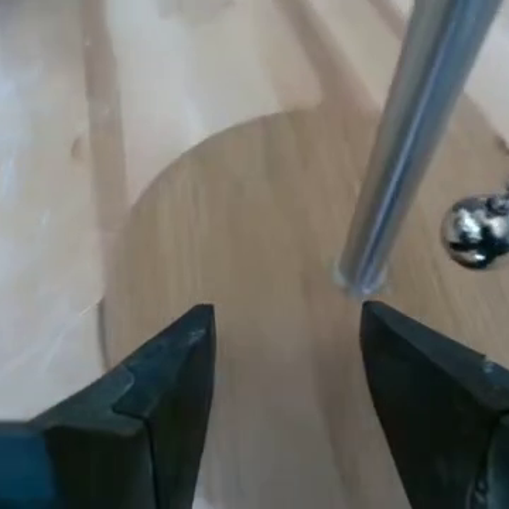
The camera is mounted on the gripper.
Which vertical way does the arm shift, in its camera's picture, to aim straight at the metal rod at pixel (x=454, y=26)?
(a) up
(b) down
-> (a)
Does the metal rod at pixel (x=454, y=26) appear on the left or right relative to the tool tip?
(a) right
(b) left
-> (a)
How far does the metal rod at pixel (x=454, y=26) lie from the point of view of this shot?
(a) 3 centimeters
(b) 7 centimeters
(c) 1 centimeter
-> (b)
